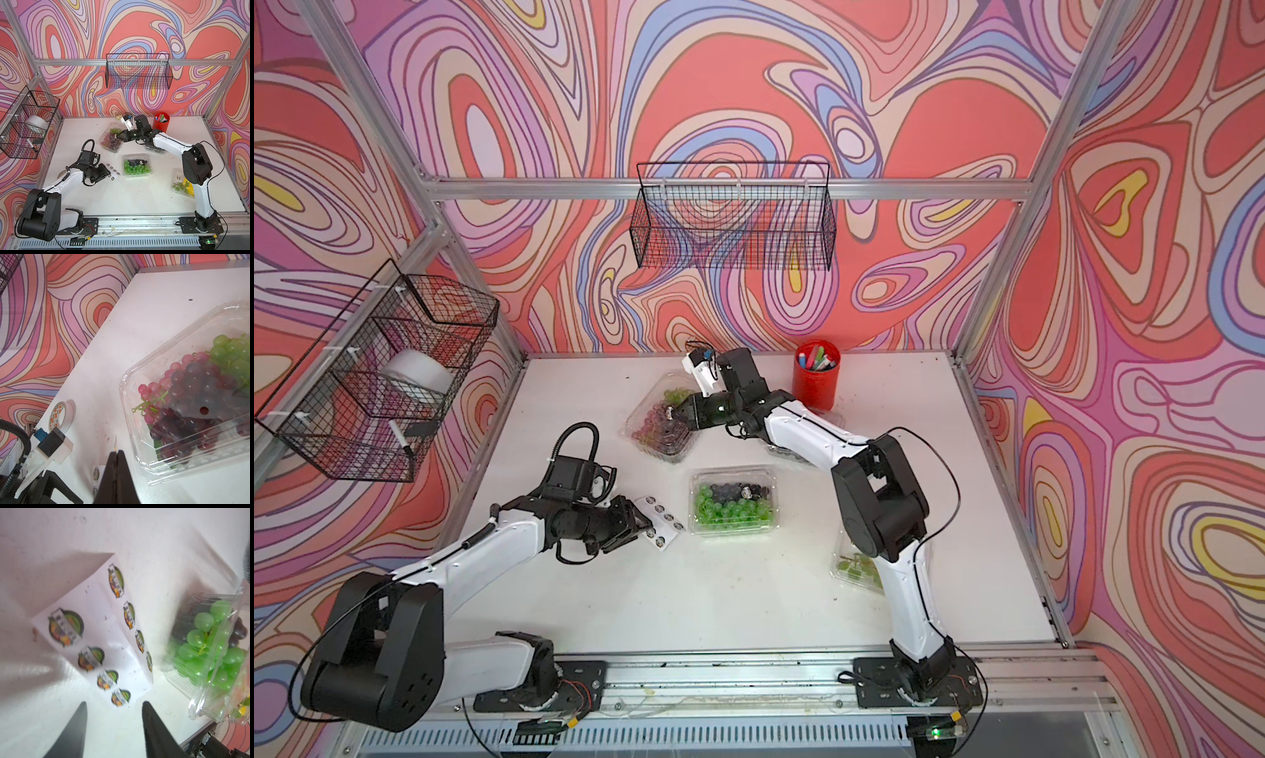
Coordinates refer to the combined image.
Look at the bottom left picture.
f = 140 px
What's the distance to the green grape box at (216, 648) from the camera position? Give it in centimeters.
around 14.3 cm
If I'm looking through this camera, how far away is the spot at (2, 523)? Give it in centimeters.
around 5.9 cm
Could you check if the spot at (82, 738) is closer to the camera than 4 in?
yep
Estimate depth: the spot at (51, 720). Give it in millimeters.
around 108 mm
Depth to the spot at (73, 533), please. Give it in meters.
around 0.077 m
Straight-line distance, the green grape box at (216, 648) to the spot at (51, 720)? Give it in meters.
around 0.159 m
